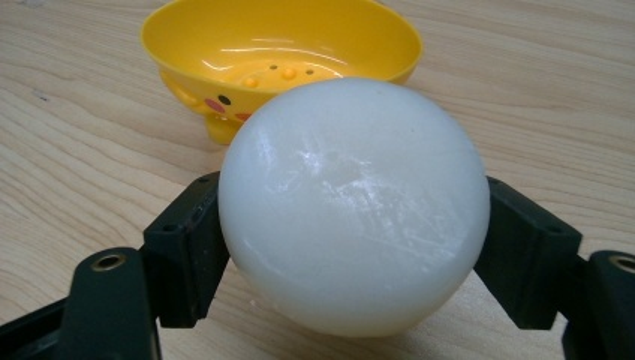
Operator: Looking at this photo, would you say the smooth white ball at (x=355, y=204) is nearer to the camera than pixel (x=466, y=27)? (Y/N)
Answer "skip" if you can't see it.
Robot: Y
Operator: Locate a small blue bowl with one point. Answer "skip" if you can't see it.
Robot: skip
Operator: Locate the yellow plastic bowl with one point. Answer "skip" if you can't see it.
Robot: (x=280, y=51)
